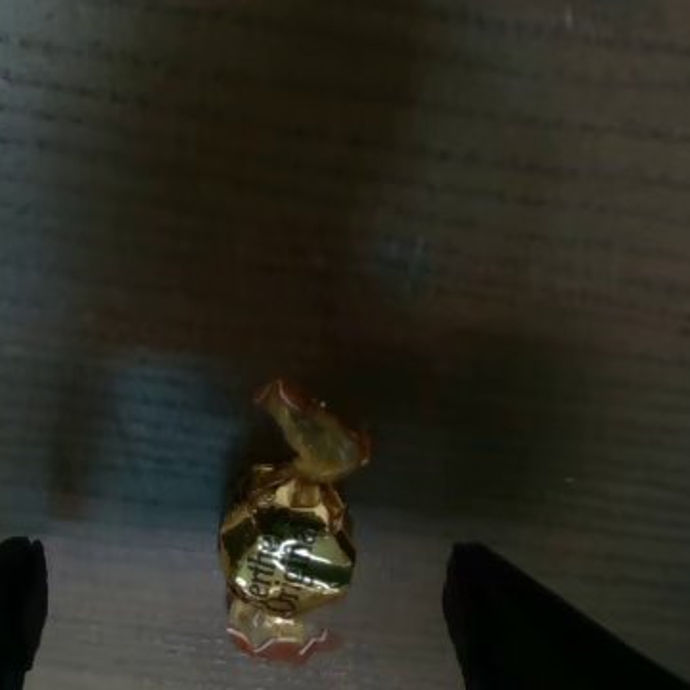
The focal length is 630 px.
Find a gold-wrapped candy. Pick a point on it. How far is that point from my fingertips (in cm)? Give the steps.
Where the fingertips would meet: at (255, 543), depth ≈ 9.9 cm
Gold-wrapped candy: at (286, 547), depth ≈ 9.3 cm
Ahead = object depth - fingertip depth = 9.3 - 9.9 = -0.6 cm
Right of the fingertips ≈ 0.5 cm
Down from the fingertips ≈ -0.1 cm
Straight-line distance = sqrt(ahead^2 + right^2 + down^2) = sqrt((-0.6)^2 + 0.5^2 + (-0.1)^2) = 0.8 cm
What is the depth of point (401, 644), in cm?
12.4
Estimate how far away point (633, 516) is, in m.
0.113
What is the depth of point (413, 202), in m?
0.088
